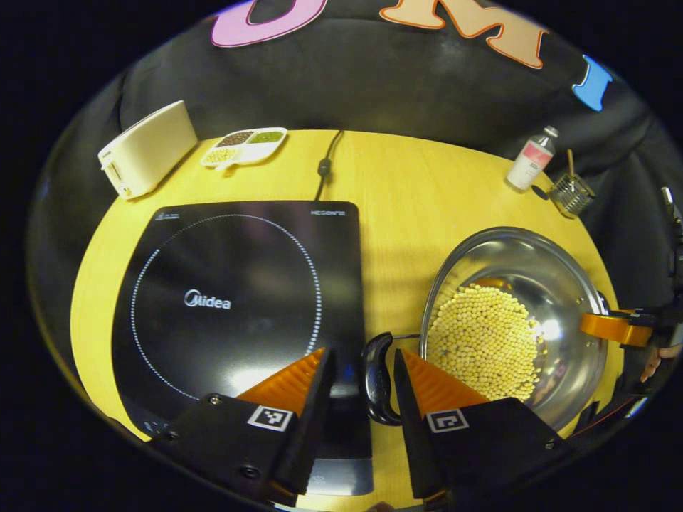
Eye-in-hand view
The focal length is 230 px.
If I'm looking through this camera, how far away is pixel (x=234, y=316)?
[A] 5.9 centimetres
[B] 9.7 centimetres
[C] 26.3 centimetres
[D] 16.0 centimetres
[D]
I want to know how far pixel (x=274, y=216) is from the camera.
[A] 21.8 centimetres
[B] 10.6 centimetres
[A]
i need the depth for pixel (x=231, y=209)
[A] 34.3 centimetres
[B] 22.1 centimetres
[B]
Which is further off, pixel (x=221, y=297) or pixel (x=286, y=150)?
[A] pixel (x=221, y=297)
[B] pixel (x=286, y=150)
[B]
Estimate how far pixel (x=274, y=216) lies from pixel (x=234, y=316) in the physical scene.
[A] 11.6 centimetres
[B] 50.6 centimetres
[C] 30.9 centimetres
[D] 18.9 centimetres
[A]
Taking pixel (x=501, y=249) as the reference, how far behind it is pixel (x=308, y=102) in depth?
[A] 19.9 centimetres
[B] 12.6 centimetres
[A]
